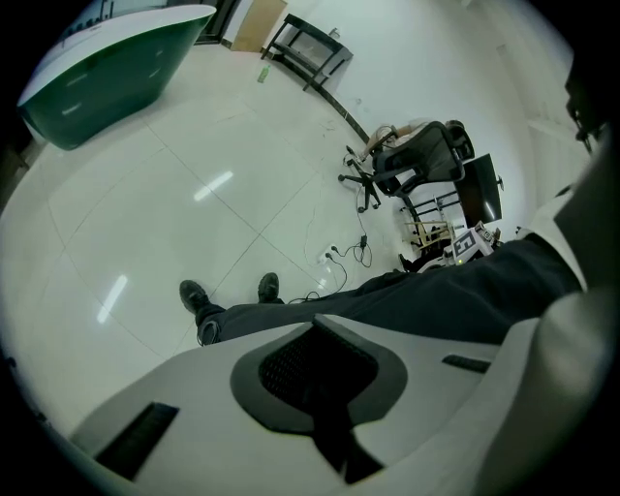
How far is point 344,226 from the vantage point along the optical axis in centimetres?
120.1

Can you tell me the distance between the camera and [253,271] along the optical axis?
70.7cm

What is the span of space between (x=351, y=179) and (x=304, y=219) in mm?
744

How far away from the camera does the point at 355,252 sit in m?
1.21

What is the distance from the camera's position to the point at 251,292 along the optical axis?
67.7 cm

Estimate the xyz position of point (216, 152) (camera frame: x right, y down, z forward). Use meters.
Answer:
(-0.568, -0.562, 0.698)

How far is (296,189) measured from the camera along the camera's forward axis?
0.99 m

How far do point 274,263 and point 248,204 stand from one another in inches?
14.28

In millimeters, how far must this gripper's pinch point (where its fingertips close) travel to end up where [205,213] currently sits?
768

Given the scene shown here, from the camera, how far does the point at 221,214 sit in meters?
0.67

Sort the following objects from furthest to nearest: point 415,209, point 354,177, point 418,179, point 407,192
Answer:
1. point 415,209
2. point 354,177
3. point 407,192
4. point 418,179

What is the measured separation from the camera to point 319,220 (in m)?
1.05

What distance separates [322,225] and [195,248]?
2.620ft

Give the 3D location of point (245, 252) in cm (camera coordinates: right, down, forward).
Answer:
(-33.3, 3.1, 70.5)

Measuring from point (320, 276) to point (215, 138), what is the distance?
44.62 inches

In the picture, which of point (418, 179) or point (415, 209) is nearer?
point (418, 179)

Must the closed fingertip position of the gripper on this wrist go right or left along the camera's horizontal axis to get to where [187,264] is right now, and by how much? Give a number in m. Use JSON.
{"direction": "left", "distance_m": 0.560}

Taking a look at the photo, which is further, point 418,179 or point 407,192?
point 407,192

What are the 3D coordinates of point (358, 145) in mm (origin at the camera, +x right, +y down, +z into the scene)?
(716, -1517, 1898)

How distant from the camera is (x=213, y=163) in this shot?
26.81 inches

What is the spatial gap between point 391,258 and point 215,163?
186.4 cm

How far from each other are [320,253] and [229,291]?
0.60 meters

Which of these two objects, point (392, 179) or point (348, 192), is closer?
point (392, 179)

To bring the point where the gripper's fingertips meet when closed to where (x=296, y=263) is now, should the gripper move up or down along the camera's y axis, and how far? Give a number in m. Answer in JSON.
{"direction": "down", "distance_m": 0.052}

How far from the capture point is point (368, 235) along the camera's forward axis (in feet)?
4.58

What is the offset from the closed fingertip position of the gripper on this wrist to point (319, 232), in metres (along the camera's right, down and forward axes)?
(0.047, -0.154, 0.914)

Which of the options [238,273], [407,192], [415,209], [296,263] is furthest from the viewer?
[415,209]
